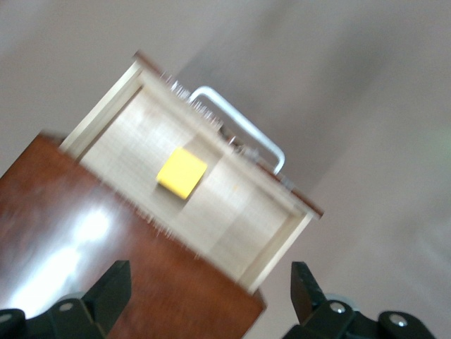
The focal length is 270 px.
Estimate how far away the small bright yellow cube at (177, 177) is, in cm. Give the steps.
Real size ≈ 5.8 cm
Endpoints: (169, 190), (193, 155)
Size in the image = √((193 − 169)² + (190 − 155)²) = 42 px
Distance = focal length × real size / size in the image = 270 × 5.8 / 42 = 37.3 cm
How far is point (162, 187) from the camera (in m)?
0.43
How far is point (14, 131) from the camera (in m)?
0.50
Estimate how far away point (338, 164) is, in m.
0.57
